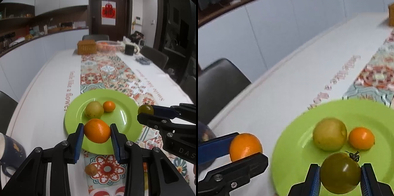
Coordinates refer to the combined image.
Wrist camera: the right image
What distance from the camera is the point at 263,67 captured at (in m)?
1.19

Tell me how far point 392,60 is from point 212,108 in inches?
20.66

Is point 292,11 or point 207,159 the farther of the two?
point 292,11

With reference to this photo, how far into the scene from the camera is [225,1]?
1204 mm

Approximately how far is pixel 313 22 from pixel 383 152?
4.599ft

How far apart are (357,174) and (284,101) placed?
0.33m

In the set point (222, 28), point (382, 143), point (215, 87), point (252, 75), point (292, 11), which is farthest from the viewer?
point (292, 11)

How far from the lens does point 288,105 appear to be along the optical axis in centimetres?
39.9

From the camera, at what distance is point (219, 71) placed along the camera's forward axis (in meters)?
0.54

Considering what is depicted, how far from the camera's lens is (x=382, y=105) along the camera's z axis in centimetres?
28.2

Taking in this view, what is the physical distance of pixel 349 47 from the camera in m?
0.56

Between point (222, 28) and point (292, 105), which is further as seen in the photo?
point (222, 28)

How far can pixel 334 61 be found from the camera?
0.51m

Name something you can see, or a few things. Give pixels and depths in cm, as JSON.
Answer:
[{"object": "green tomato", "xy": [340, 173], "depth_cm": 10.1}]

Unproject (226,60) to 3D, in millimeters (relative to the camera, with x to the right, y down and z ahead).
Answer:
(-231, -122, 554)

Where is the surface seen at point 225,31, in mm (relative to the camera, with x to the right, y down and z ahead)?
(-411, -374, 925)

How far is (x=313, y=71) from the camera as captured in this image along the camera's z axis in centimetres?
48.9

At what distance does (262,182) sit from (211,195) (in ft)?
0.61
